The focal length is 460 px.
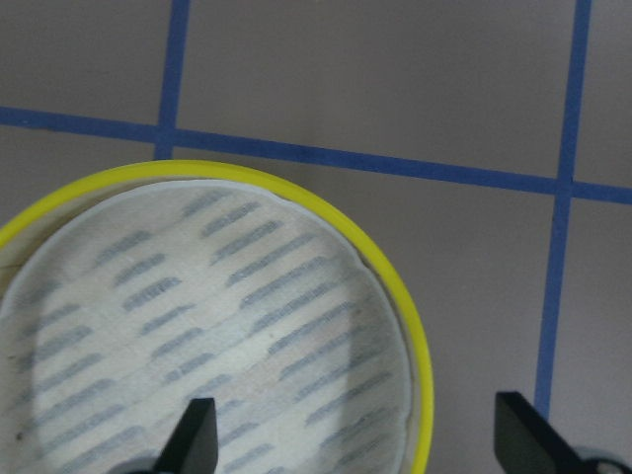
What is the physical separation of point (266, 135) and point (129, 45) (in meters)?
0.089

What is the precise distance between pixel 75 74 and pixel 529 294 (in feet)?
0.936

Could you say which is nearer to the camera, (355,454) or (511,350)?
(355,454)

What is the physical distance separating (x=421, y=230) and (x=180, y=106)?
0.153m

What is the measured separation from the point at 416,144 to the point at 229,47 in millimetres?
119

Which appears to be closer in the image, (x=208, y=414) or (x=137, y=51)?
(x=208, y=414)

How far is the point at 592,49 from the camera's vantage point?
0.271 m

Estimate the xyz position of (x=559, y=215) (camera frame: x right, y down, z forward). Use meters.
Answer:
(0.140, -0.011, 0.270)

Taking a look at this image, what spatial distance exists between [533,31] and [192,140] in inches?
8.24

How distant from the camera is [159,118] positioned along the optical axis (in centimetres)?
25.2

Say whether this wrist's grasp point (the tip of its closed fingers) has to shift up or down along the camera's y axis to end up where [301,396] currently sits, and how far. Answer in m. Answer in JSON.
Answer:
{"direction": "down", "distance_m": 0.024}

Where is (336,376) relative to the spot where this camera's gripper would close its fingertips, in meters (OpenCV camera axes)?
(-0.003, 0.014, 0.078)

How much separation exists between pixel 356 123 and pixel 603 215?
0.157 metres

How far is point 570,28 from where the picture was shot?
10.64 inches

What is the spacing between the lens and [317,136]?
259mm

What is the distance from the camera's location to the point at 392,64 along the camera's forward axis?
0.262m

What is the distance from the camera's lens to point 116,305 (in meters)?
0.229

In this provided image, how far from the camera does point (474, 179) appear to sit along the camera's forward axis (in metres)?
0.266

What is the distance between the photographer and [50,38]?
24.8 cm

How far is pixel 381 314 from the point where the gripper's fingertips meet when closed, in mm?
82

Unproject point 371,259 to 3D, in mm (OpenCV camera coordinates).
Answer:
(24, 12, 221)

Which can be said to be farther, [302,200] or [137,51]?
[137,51]

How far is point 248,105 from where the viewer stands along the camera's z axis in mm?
256

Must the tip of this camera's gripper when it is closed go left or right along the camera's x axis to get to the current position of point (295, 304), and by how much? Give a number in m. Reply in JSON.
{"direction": "left", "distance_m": 0.024}

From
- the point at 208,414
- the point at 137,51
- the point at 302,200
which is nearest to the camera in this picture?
the point at 208,414

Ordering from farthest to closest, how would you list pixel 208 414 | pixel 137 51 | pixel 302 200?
1. pixel 137 51
2. pixel 302 200
3. pixel 208 414

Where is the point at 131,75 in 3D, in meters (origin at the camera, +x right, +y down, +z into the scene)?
(-0.105, -0.087, 0.251)
